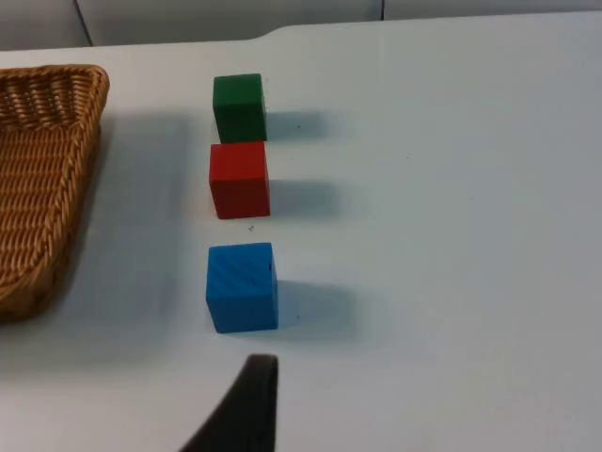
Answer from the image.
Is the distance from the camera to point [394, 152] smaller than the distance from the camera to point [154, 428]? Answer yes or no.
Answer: No.
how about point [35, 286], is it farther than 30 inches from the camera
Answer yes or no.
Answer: No.
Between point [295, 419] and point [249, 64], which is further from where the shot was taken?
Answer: Point [249, 64].
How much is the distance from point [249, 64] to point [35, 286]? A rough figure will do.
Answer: 15 inches.
